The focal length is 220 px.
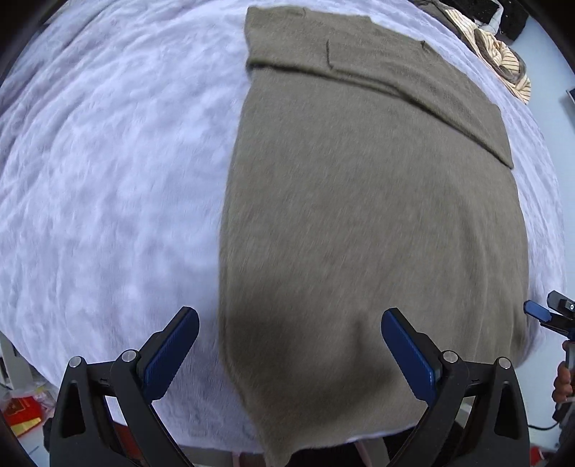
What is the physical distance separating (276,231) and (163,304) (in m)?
0.098

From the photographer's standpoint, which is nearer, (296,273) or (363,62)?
(296,273)

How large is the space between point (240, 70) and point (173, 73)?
82mm

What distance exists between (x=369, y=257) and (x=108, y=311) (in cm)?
21.3

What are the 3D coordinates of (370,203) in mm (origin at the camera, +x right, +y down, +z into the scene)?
(65, -33, 168)

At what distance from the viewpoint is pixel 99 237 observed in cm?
13.6

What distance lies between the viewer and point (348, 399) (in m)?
0.139

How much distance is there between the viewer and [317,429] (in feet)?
0.429

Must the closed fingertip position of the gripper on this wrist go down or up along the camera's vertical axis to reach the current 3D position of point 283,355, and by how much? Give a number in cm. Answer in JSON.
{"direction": "down", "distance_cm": 4.1}

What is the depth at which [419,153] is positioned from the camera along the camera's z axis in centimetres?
18.6

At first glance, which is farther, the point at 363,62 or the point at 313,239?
the point at 363,62

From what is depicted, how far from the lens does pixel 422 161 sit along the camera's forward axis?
18.5cm

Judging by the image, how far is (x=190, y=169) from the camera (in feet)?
0.513

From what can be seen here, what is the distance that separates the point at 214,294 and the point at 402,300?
14.3 centimetres

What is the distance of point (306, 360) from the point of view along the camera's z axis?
0.141 m

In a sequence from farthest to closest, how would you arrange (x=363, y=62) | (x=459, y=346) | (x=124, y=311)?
1. (x=363, y=62)
2. (x=459, y=346)
3. (x=124, y=311)

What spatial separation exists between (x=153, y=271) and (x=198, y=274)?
0.037m

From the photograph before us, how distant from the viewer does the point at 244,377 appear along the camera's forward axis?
134 millimetres

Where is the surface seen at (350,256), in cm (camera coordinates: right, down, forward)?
(4.5, 0.8, 15.8)

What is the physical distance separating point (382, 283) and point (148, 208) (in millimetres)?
192

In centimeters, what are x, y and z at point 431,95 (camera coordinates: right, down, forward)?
(19.9, -20.8, 20.9)

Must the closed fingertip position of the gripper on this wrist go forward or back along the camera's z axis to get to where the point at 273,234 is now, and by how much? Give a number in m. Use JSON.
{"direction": "forward", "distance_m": 0.023}

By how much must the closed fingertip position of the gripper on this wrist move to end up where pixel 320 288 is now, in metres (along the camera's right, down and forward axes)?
(0.022, -0.004, 0.020)

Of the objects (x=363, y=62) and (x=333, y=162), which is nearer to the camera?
(x=333, y=162)

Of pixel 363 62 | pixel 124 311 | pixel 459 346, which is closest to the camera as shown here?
pixel 124 311

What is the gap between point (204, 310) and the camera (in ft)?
0.461

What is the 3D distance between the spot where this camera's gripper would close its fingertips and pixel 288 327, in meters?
0.025
